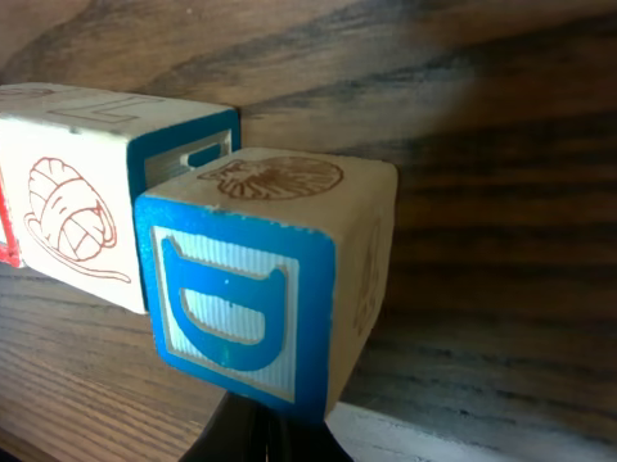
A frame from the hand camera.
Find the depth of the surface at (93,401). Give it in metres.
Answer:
It's roughly 0.147 m from the lens.
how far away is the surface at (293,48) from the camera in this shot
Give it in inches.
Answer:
Approximately 2.8 in.
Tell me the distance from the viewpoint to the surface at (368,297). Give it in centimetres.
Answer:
It's 6.7 cm away.
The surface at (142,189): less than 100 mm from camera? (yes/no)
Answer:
yes
